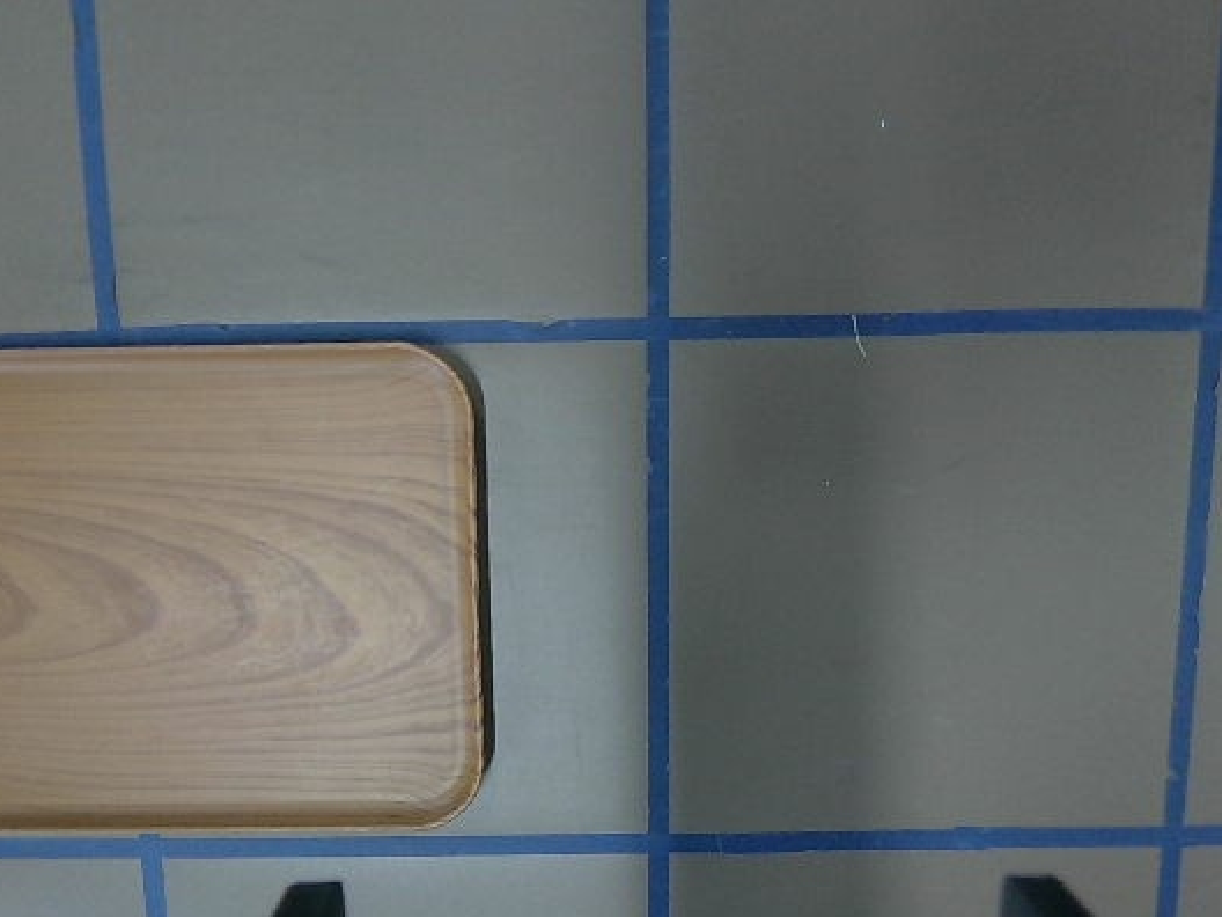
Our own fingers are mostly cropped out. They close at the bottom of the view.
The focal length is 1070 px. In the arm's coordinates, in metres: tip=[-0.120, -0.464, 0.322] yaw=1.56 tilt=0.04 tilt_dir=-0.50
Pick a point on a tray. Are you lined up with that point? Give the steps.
Tray: pixel (156, 587)
Going straight down, the gripper lands at: (625, 541)
Error right in the picture: about -0.216 m
Error up in the picture: about -0.019 m
Picture right, in the arm's axes = (cos(yaw), sin(yaw)) = (cos(1.56), sin(1.56)) = (0.011, 1.000)
Picture up, in the arm's axes = (-sin(yaw), cos(yaw)) = (-1.000, 0.011)
Move = error right * picture right + error up * picture up = -0.216 * (0.011, 1.000) + (-0.019) * (-1.000, 0.011) = (0.017, -0.216) m
New position = tip + move = (-0.120, -0.464) + (0.017, -0.216) = (-0.103, -0.680) m
Distance to move = sqrt(0.017^2 + (-0.216)^2) = 0.217 m
Lined up (within 0.02 m)? 0.217 >= 0.02, so no
